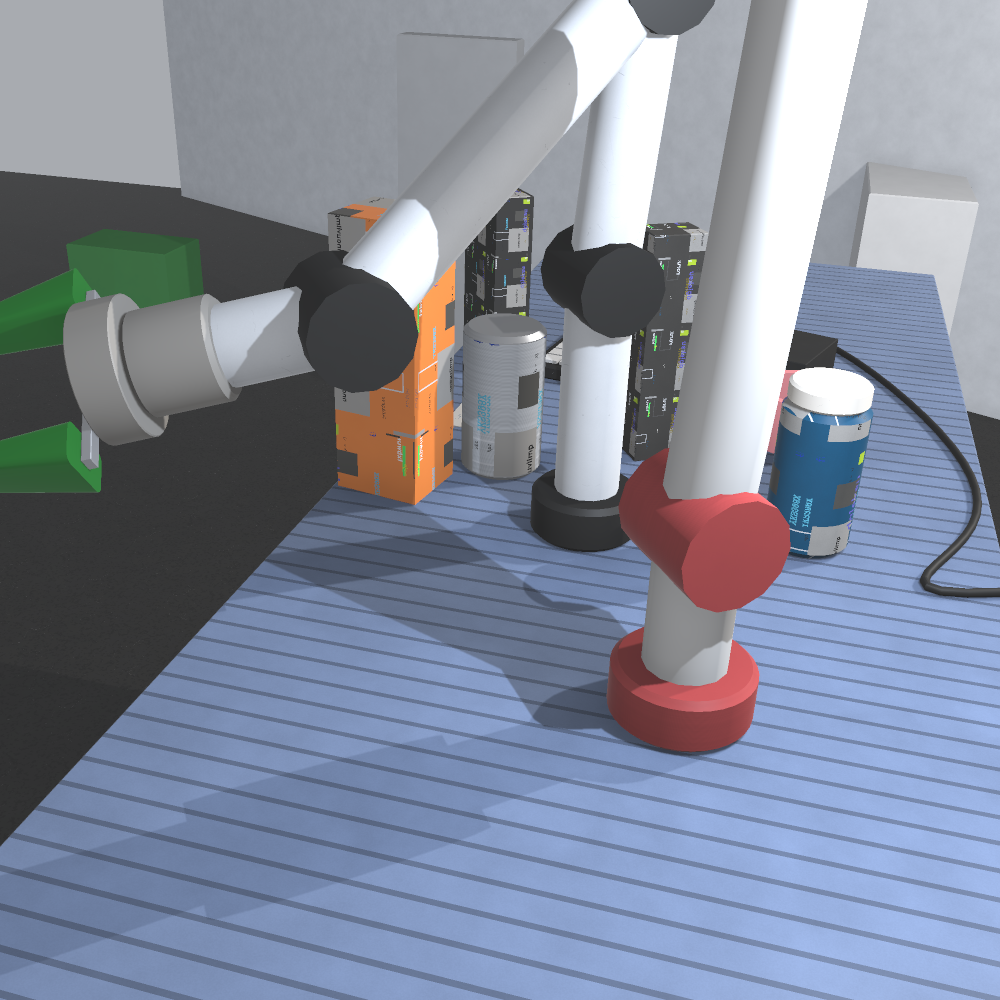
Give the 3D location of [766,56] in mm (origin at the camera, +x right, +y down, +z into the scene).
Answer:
(115, -191, 488)

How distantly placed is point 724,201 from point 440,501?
418 millimetres

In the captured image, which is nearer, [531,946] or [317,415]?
[531,946]

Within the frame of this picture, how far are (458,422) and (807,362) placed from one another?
0.331 metres

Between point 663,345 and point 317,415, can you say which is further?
point 317,415

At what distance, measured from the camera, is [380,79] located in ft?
15.277

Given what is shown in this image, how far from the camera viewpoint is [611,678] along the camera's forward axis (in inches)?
25.35

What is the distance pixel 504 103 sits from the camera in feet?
2.094

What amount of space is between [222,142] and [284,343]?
525.3 centimetres

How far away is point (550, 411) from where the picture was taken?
1.054 m

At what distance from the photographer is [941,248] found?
121.03 inches

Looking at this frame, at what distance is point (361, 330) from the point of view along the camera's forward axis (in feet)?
1.967

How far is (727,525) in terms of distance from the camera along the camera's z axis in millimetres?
565

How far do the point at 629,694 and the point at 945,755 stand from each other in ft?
0.592

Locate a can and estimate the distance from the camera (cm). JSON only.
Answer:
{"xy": [502, 395], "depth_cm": 88.4}

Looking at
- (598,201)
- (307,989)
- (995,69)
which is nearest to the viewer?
(307,989)

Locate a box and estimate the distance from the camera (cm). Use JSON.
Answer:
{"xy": [663, 340], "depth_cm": 91.7}

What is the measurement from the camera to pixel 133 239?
156.00 inches

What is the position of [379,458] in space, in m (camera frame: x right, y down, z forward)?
(-0.093, -0.032, 0.874)
